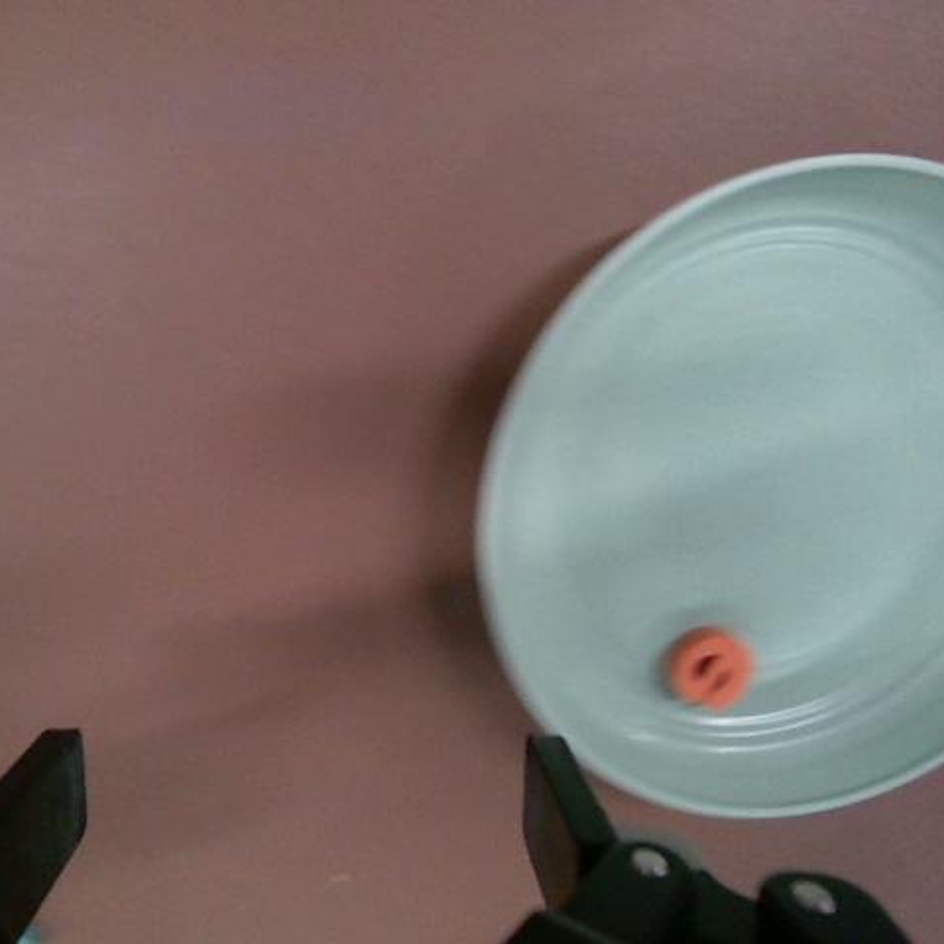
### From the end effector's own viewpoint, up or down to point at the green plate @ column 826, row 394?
up

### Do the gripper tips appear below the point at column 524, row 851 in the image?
no

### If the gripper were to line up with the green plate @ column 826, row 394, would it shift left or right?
right

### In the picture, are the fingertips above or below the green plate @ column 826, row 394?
below

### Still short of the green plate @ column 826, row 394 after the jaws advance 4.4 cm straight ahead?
yes

